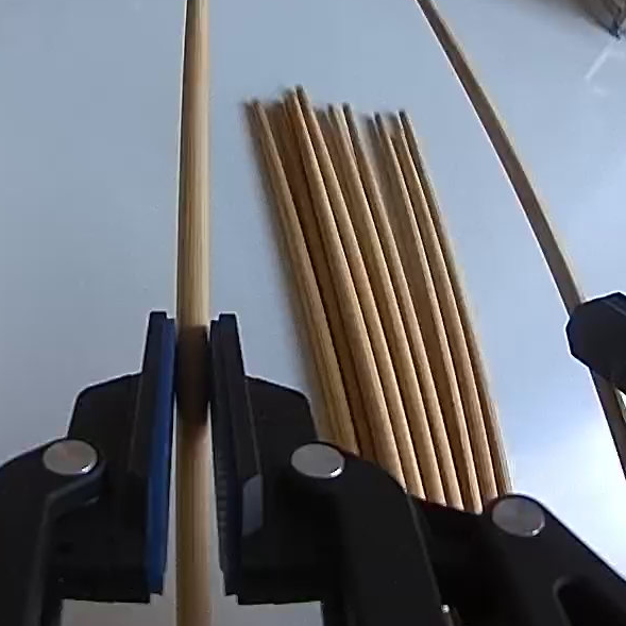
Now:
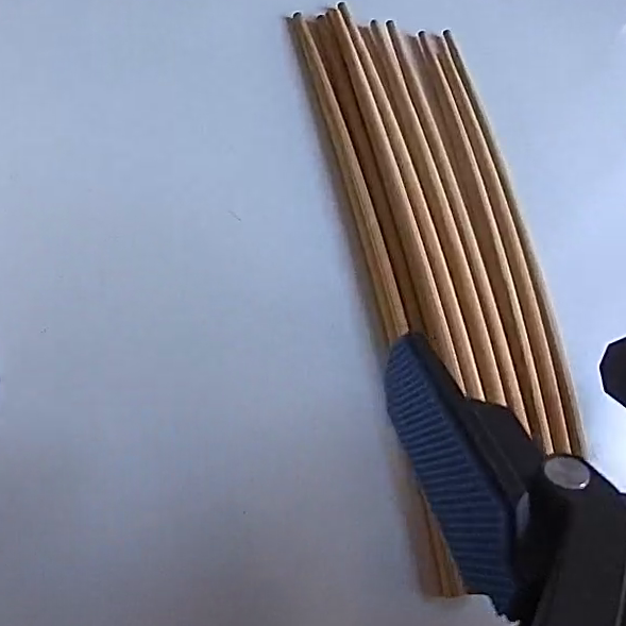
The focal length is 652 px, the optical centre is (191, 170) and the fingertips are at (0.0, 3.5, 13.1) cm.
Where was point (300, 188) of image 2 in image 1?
[254, 288]
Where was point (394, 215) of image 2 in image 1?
[343, 316]
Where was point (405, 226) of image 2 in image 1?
[354, 328]
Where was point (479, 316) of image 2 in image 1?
[423, 418]
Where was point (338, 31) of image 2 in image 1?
[295, 120]
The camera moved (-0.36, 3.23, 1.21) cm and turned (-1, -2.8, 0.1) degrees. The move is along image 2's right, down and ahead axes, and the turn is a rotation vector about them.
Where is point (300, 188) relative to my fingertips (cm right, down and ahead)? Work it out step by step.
In image 1: (254, 288)
Lens distortion: small
Without the rotation = (254, 288) rotated by (1, 2.8, -0.1) degrees = (286, 277)
Shift in y = 277 - 188 = 89 px
Pixels from centre = 277 - 170 = 107 px
Depth = (focal length × move down - pixels from centre × move ahead) / shift = (652 × 3.23 - 107 × 1.21) / 89 = (2105.96 - 129.47) / 89 = 1976.49 / 89 = 22.2 cm
Right of the camera = (x - centre x) × depth / focal length = (300 - 191) × 22.2 / 652 = 3.7 cm
Down from the camera = (y - centre y) × depth / focal length = (188 - 170) × 22.2 / 652 = 0.6 cm
From the fingertips = (right, down, depth) - fingertips = (3.7, 0.6, 22.2) - (0.0, 3.5, 13.1) = (3.7, -2.9, 9.1) cm
Would the fingertips close on that exact spot? no
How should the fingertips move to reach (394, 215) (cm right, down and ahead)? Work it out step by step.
In image 1: (343, 316)
Lens distortion: small
Without the rotation = (343, 316) rotated by (1, 2.8, -0.1) degrees = (377, 306)
Shift in y = 306 - 215 = 91 px
Pixels from centre = 306 - 170 = 136 px
Depth = (focal length × move down - pixels from centre × move ahead) / shift = (652 × 3.23 - 136 × 1.21) / 91 = (2105.96 - 164.56) / 91 = 1941.4 / 91 = 21.3 cm
Right of the camera ≈ 6.9 cm
Down from the camera ≈ 1.5 cm
From the fingertips = (right, down, depth) - fingertips = (6.9, 1.5, 21.3) - (0.0, 3.5, 13.1) = (6.9, -2.0, 8.2) cm
Would the fingertips close on that exact spot? no
